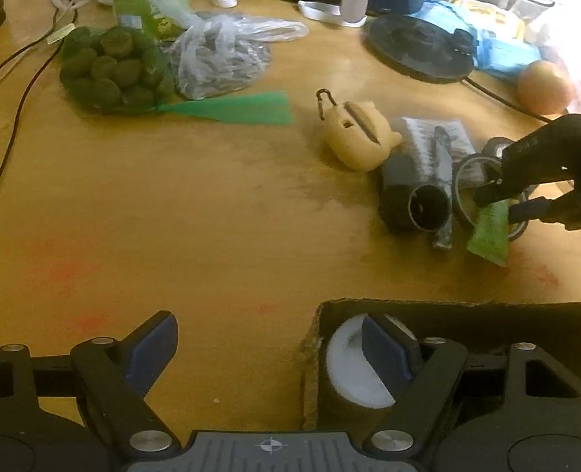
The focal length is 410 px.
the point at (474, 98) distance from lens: 43.3 cm
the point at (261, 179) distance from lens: 32.5 cm
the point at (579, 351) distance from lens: 24.8 cm
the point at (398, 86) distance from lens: 41.8 cm
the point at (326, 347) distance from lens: 20.2 cm
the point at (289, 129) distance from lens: 35.9 cm
